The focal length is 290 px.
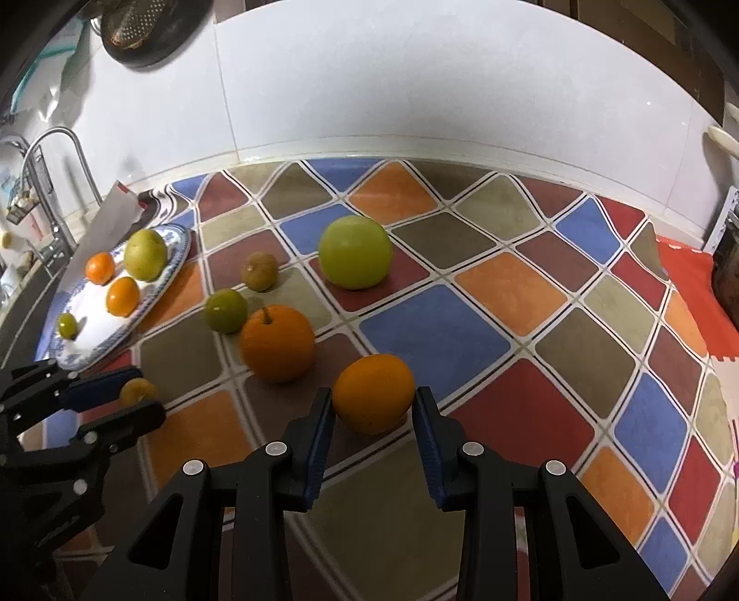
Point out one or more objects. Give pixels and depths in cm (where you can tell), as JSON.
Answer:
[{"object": "small green fruit", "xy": [227, 311], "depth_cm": 16.2}, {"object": "faucet", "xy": [53, 217]}, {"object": "white tiled wall", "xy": [416, 93], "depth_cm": 22.0}, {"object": "red mat", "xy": [684, 287]}, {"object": "big green apple", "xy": [354, 252], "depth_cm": 17.0}]

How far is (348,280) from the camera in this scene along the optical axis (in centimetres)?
18.1

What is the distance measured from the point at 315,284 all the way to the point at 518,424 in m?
0.159

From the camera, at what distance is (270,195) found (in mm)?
294

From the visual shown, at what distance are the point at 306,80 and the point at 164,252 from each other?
0.229 m

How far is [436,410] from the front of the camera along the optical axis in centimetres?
10.2

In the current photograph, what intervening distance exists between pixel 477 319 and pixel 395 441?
94 mm

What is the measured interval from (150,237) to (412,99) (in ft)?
0.947

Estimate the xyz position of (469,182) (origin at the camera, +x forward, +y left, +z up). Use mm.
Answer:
(250, -96, 135)

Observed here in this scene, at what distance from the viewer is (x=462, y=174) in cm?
24.9

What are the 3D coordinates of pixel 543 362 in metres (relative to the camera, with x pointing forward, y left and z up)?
(0.150, -0.103, -0.027)

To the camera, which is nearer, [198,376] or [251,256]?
[198,376]

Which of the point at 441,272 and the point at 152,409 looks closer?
the point at 152,409

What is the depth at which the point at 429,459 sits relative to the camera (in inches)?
3.34

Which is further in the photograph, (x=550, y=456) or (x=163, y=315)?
(x=163, y=315)

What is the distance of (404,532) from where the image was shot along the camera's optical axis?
98 mm

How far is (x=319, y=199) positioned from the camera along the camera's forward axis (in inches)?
11.22

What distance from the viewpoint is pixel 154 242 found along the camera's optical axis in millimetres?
199
